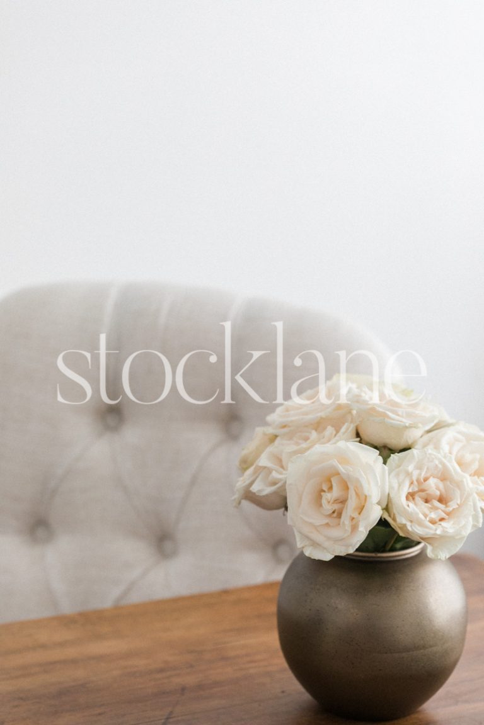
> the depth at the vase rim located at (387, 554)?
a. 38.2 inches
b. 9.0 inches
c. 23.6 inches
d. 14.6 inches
a.
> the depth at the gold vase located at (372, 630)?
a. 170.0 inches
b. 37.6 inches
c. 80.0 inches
b.
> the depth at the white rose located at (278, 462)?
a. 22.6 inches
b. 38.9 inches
b.
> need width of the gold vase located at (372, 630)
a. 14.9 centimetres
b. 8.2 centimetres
a.
